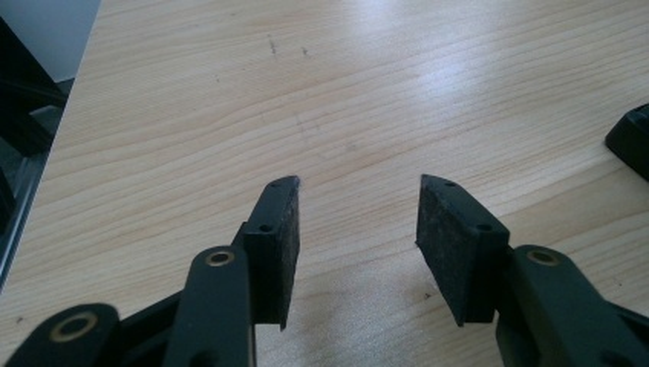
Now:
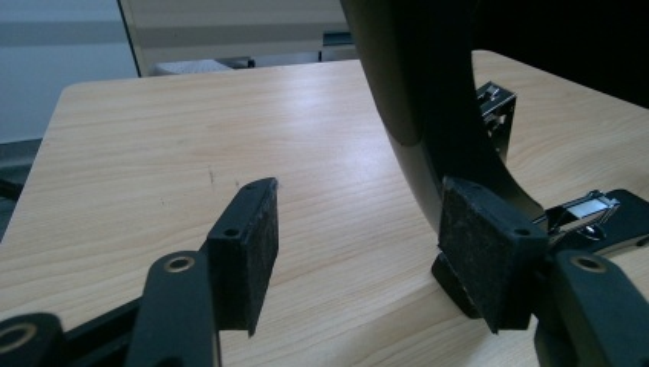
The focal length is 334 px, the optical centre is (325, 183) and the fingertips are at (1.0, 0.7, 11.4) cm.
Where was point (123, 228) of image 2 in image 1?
[175, 110]
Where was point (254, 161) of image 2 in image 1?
[323, 24]
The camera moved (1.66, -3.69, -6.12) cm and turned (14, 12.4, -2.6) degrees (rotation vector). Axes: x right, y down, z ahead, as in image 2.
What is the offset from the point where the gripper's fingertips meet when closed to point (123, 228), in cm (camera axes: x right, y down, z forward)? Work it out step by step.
In image 1: (175, 110)
Lens distortion: small
Without the rotation = (175, 110) rotated by (-14, -12.4, 2.6) degrees = (85, 180)
Disparity in y = 180 - 228 = -48 px
Pixels from centre = 180 - 183 = -3 px
Depth = (focal length * move down - pixels from centre * move ahead) / disparity = (334 * (-3.69) - (-3) * (-6.12)) / (-48) = (-1232.46 - 18.36) / (-48) = -1250.82 / (-48) = 26.1 cm
Right of the camera ~ -16.0 cm
Down from the camera ~ 3.6 cm
Offset = (right, down, depth) - fingertips = (-16.0, 3.6, 26.1) - (1.0, 0.7, 11.4) = (-17.0, 2.9, 14.7) cm
If I closed now, would that point be between the fingertips? no
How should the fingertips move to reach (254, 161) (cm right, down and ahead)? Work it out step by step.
In image 1: (323, 24)
Lens distortion: small
Without the rotation = (323, 24) rotated by (-14, -12.4, 2.6) degrees = (257, 112)
Disparity in y = 112 - 161 = -49 px
Pixels from centre = 112 - 183 = -71 px
Depth = (focal length * move down - pixels from centre * move ahead) / disparity = (334 * (-3.69) - (-71) * (-6.12)) / (-49) = (-1232.46 - 434.52) / (-49) = -1666.98 / (-49) = 34.0 cm
Right of the camera = (x - centre x) * depth / focal length = (254 - 325) * 34.0 / 334 = -7.2 cm
Down from the camera = (y - centre y) * depth / focal length = (161 - 183) * 34.0 / 334 = -2.2 cm
Offset = (right, down, depth) - fingertips = (-7.2, -2.2, 34.0) - (1.0, 0.7, 11.4) = (-8.2, -2.9, 22.6) cm
If I closed now, would that point be between the fingertips? no
